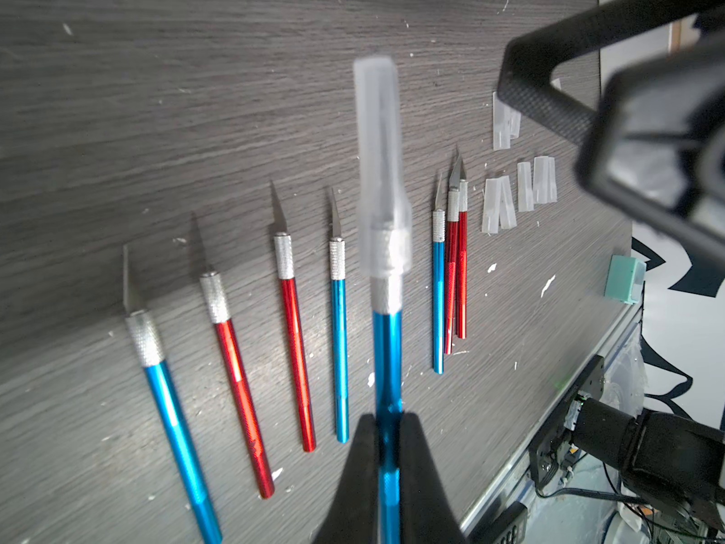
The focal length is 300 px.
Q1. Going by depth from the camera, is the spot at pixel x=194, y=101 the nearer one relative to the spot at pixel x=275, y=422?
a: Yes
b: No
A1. a: Yes

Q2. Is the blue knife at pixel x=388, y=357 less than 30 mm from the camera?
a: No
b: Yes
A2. a: No

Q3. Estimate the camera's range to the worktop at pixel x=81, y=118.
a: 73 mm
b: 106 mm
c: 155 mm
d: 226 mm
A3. b: 106 mm

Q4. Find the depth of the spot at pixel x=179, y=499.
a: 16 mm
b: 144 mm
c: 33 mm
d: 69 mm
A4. b: 144 mm

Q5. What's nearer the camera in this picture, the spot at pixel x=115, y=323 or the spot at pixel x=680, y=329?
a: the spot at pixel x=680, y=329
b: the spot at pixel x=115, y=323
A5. b: the spot at pixel x=115, y=323

